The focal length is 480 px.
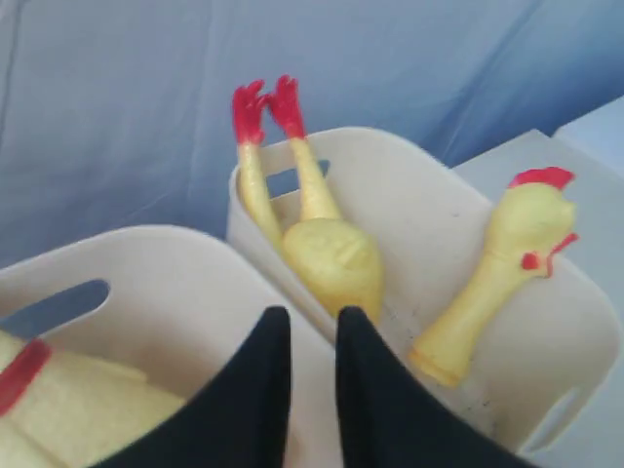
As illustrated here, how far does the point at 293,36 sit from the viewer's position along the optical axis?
485 millimetres

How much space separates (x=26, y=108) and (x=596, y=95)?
135.5 centimetres

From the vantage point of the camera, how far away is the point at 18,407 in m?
0.19

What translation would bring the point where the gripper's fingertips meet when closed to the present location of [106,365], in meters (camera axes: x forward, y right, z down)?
(0.106, -0.096, 0.039)

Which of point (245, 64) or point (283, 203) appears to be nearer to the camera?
point (283, 203)

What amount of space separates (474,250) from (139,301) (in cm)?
24.5

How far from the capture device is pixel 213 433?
65 mm

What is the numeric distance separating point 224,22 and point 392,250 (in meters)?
0.25

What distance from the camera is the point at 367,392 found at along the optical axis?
7.9 cm

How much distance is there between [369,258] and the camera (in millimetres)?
310

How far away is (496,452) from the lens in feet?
0.20

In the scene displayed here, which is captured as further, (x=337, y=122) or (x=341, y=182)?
(x=337, y=122)

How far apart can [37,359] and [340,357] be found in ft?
0.54

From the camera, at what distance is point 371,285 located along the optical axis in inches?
12.35

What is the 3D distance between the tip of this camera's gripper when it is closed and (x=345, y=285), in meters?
0.18

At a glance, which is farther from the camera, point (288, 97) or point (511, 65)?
point (511, 65)

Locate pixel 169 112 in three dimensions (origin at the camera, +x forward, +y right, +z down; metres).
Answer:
(0.451, -0.132, -0.093)

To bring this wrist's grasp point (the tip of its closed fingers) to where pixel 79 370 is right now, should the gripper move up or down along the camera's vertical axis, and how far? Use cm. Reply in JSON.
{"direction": "down", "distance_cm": 3.7}

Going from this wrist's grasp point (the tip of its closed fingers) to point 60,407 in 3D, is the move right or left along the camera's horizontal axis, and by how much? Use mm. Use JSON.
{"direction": "left", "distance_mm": 103}

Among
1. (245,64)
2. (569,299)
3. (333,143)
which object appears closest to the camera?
(569,299)

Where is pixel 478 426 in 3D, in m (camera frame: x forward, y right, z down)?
(0.384, 0.133, 0.170)

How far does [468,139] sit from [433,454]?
95.2 centimetres

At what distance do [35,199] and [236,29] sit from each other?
23.1cm

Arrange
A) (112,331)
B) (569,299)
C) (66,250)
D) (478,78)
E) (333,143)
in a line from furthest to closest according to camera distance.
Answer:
(478,78), (333,143), (569,299), (112,331), (66,250)

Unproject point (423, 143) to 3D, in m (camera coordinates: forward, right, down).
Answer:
(0.835, 0.196, -0.119)

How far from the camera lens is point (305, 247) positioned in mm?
312

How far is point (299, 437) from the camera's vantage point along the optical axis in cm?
27.0
